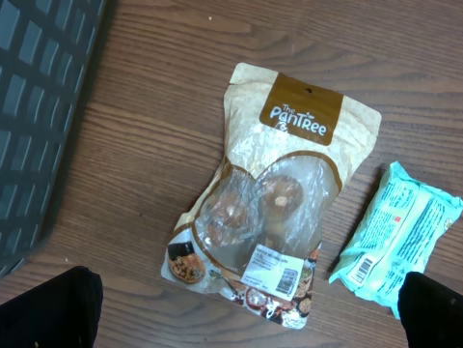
<question>Seen from the camera, would moving leftward make the gripper's sideways miss of the green packet near (x=414, y=211) worse?</question>
<answer>yes</answer>
<question>Taking the top-left corner as the origin, which would have the maximum y pixel coordinate, the barcode strip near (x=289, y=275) or the green packet near (x=414, y=211)?</question>
<answer>the barcode strip</answer>
<question>Which way, left or right in the image, would the barcode strip be shoved if the green packet near (x=414, y=211) were pushed straight into it?</question>
<answer>left</answer>
<question>Which vertical rule-of-thirds line is the grey basket near (x=19, y=48) farther from: left or right?</question>
<answer>right</answer>
